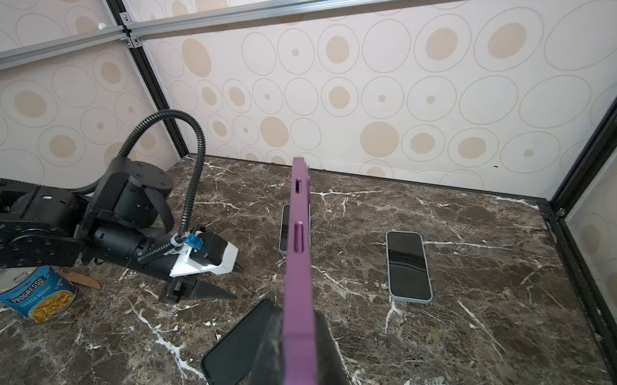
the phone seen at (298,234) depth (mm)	95
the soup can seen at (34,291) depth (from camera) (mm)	469
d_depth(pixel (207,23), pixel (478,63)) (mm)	119
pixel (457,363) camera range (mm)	393
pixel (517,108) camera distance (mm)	545
